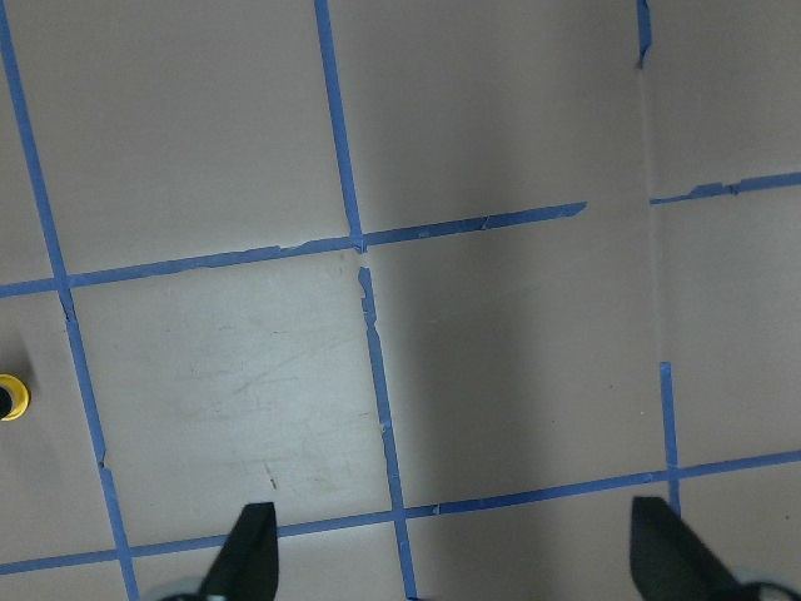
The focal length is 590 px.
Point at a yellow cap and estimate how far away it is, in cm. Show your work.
Pixel: (20, 397)
Edge pixels: (15, 377), (15, 418)
Size in the image = 418 - 377 = 41 px
True size ≈ 3.3 cm
Depth = focal length * true size / size in the image = 590 * 3.3 / 41 = 47.5 cm
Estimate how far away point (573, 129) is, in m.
0.457
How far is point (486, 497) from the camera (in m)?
0.510
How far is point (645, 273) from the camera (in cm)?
48.0
